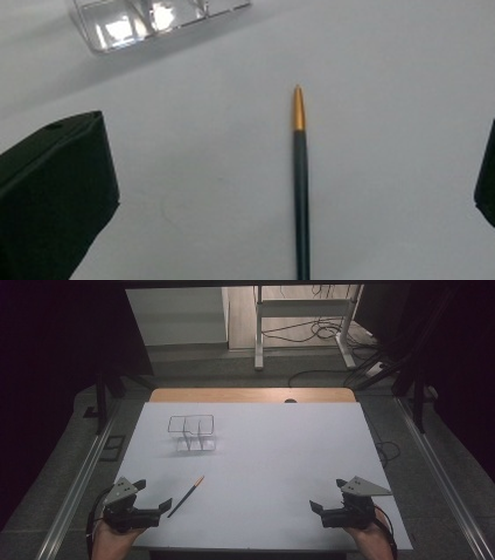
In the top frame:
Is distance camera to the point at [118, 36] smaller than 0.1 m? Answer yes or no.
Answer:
no
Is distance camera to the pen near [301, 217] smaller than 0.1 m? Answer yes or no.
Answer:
no
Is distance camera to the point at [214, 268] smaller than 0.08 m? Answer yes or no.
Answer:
no
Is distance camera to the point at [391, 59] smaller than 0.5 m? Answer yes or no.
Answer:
yes
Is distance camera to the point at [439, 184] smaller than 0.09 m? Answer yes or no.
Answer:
no
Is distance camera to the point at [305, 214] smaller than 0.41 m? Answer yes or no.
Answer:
yes
